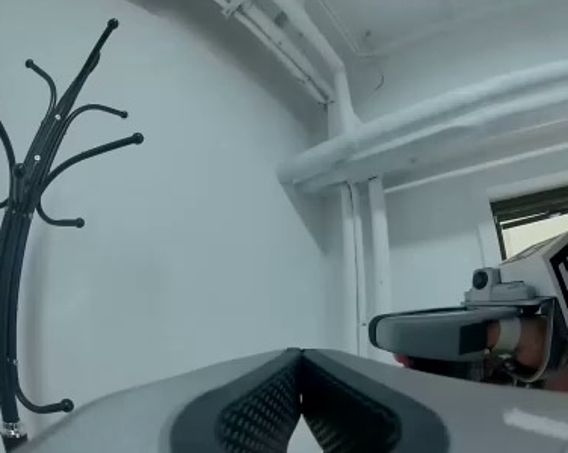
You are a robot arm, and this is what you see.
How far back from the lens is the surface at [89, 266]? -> about 64.9 cm
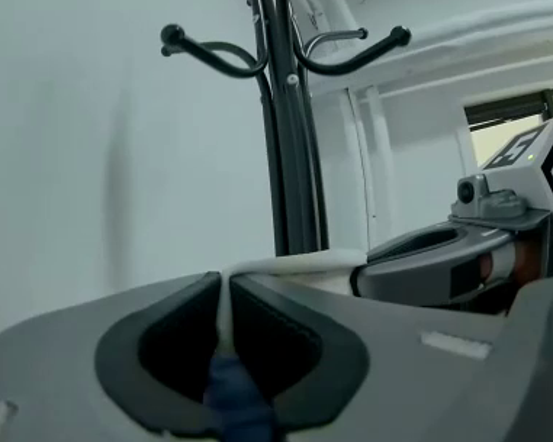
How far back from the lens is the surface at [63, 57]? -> about 22.9 cm
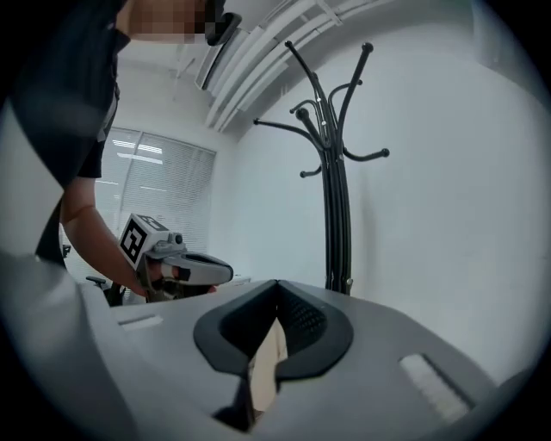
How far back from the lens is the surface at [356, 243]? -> about 55.9 cm
